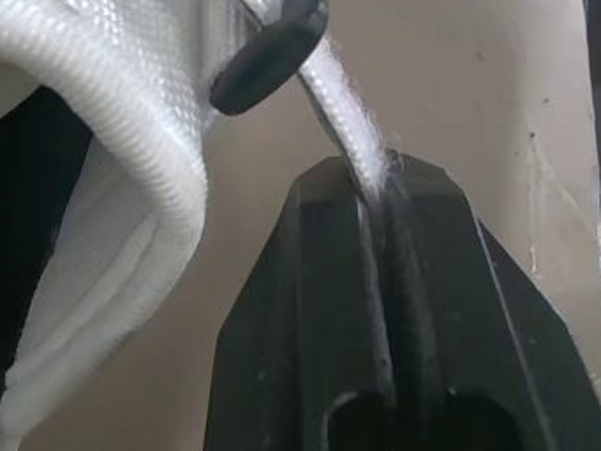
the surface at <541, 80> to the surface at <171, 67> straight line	21.0 centimetres
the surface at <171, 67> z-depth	7.4 centimetres
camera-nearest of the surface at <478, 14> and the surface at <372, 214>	the surface at <372, 214>
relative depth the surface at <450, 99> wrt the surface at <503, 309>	15.1 centimetres
